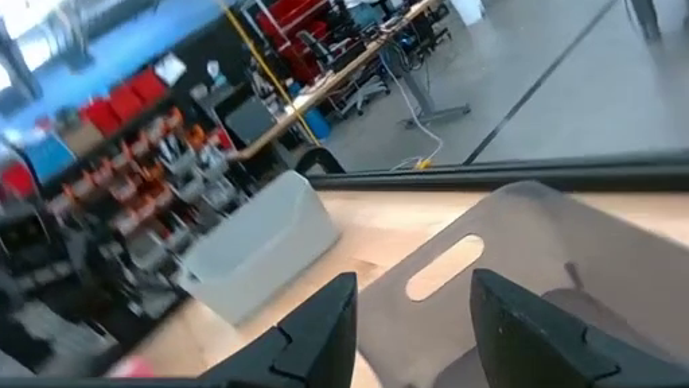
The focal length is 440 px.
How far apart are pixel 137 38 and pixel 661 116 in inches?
183.45

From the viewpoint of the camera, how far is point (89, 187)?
7.046 ft

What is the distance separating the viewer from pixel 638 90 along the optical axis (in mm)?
2013

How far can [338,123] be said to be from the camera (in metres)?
5.308

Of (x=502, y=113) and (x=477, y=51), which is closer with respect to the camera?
(x=502, y=113)

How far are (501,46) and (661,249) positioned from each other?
13.497ft

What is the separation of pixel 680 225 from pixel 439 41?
5.345 m

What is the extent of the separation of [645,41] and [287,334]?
297.7cm

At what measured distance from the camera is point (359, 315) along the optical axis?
0.260 metres

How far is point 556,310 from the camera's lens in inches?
3.02

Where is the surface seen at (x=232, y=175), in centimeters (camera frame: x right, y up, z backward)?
(-61.5, 9.7, -244.7)

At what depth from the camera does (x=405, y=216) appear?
1.610 feet

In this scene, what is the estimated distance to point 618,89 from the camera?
2.119 metres

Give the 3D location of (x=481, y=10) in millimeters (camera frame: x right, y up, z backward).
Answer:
(1604, 2147, -5080)

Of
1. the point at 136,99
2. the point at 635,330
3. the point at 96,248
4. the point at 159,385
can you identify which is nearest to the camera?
the point at 159,385

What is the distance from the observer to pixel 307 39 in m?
5.062

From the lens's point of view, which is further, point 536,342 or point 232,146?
point 232,146

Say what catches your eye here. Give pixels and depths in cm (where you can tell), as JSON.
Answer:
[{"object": "dark grey bin", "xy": [571, 306]}, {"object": "pale bin", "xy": [263, 252], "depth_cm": 51.3}]
